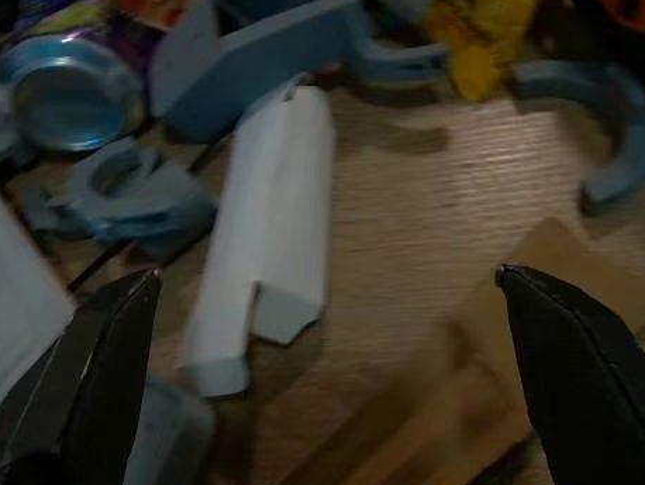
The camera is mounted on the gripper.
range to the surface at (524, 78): 20.4 centimeters
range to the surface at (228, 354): 15.1 centimeters
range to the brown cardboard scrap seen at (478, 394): 14.9 centimeters
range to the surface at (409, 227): 18.6 centimeters
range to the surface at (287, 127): 19.3 centimeters
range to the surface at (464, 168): 19.3 centimeters
